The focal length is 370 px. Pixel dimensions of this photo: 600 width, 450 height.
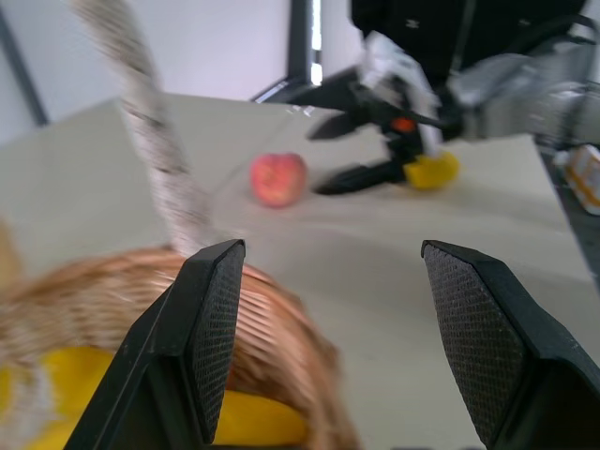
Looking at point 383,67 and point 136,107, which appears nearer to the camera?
point 136,107

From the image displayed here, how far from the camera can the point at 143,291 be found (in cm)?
21.1

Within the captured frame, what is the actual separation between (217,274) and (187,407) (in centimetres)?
2.6

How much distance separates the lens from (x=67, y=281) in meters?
0.198

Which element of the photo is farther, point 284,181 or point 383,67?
point 284,181

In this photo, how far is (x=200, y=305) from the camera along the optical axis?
0.224 ft

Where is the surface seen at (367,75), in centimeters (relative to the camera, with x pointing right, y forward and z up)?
(5.2, 28.5, 11.7)

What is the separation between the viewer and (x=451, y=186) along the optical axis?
447 mm

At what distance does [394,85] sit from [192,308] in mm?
270

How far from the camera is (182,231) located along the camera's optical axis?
181mm

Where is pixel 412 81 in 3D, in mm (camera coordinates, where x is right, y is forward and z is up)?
(87, 286, 113)

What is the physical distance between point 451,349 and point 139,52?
13.3 cm

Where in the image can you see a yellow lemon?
(432, 170)

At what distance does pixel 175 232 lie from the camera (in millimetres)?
184

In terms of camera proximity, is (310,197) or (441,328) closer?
(441,328)

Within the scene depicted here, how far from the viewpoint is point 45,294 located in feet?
0.633

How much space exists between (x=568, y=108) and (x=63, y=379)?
0.391 meters

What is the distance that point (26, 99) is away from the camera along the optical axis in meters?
0.743
